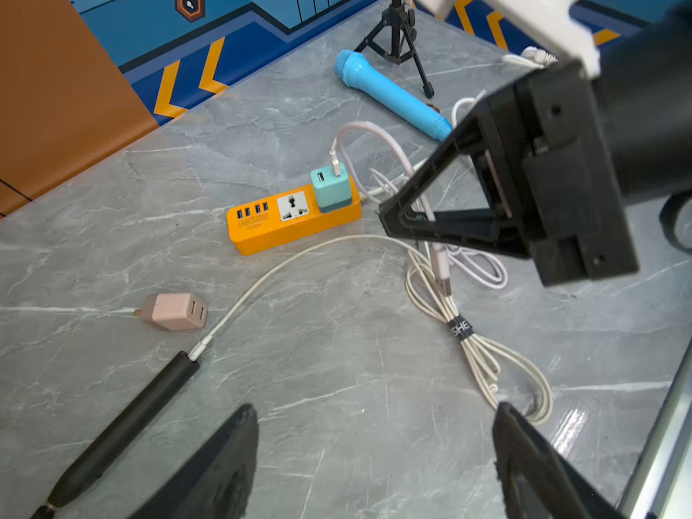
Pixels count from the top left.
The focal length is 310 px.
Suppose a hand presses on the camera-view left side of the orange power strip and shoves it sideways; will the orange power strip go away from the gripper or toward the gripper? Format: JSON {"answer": "toward the gripper"}
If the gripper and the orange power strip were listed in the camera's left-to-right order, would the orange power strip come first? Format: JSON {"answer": "yes"}
